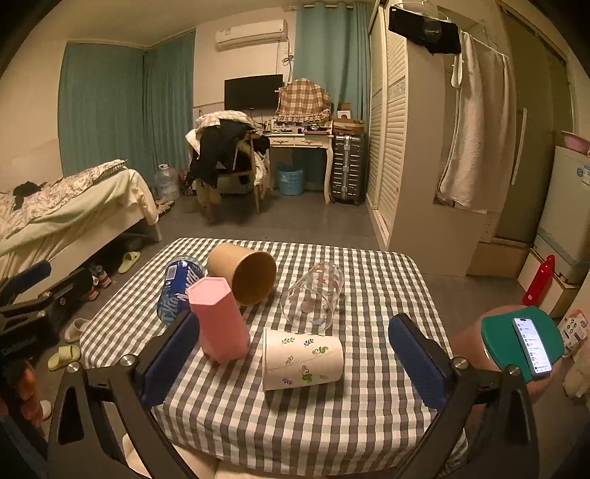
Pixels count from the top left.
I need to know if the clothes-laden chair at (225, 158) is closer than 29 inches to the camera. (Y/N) N
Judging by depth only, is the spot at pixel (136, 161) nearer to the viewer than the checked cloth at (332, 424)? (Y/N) N
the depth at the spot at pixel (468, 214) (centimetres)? 101 centimetres
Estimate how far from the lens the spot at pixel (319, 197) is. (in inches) 99 inches
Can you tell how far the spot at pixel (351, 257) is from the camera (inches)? 18 inches
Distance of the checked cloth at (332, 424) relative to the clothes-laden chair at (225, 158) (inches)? 64 inches
